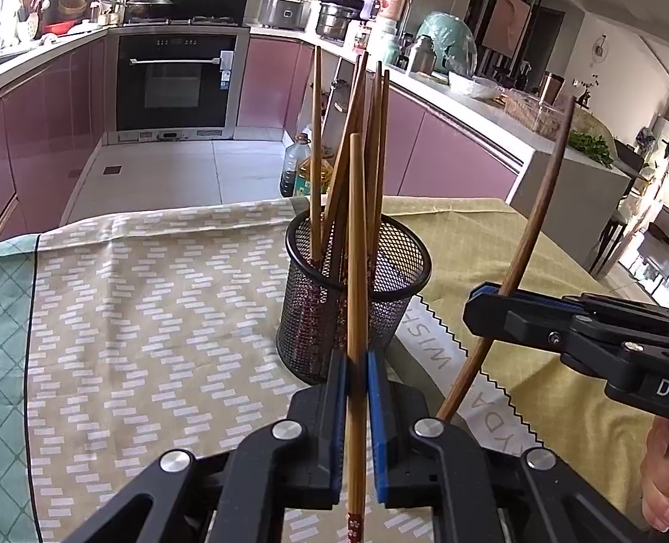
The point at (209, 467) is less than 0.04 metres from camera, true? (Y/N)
N.
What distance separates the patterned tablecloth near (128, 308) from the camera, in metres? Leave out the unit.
0.257
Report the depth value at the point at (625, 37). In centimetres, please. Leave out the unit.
298.2
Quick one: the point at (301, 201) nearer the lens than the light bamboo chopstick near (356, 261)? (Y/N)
N.
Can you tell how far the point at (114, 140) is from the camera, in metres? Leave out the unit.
1.975
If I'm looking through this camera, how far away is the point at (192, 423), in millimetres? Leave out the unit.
204
